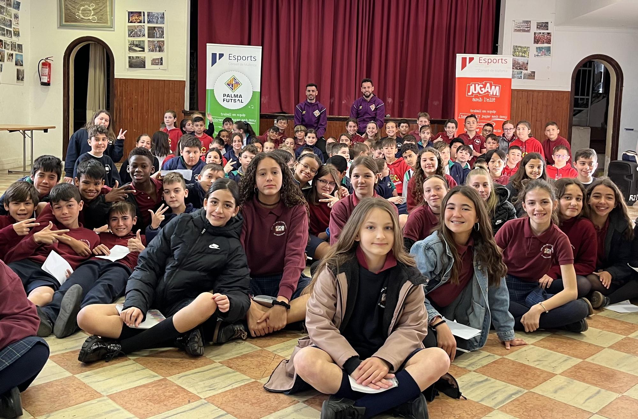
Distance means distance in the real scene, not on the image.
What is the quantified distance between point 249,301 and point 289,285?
22 centimetres

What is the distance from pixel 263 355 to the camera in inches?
106

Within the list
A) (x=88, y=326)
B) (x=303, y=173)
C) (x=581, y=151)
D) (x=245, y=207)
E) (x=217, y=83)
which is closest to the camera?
(x=88, y=326)

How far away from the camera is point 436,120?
33.9 ft

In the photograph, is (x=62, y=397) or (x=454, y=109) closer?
(x=62, y=397)

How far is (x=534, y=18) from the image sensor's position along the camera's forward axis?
10156mm

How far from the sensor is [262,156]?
3123 mm

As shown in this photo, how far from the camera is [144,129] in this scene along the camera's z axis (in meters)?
10.2

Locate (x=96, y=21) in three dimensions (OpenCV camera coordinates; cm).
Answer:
(-368, -310, 981)

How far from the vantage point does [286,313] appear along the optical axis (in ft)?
9.71

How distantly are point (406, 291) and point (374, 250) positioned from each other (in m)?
0.19

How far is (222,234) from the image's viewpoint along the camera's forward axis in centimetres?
290

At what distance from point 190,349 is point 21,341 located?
746 millimetres

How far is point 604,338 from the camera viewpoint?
3084 millimetres

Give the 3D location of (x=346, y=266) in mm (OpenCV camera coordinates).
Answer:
(102, 208, 2176)

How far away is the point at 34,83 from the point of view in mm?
9930

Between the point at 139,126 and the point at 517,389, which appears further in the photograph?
the point at 139,126

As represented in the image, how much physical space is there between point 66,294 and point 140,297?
495mm

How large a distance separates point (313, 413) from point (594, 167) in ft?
12.3

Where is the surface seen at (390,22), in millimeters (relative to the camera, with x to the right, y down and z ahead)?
(1253, -3260, 10352)

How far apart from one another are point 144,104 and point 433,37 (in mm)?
5123

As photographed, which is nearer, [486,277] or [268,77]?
[486,277]

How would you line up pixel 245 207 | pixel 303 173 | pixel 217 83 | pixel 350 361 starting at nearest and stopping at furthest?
1. pixel 350 361
2. pixel 245 207
3. pixel 303 173
4. pixel 217 83
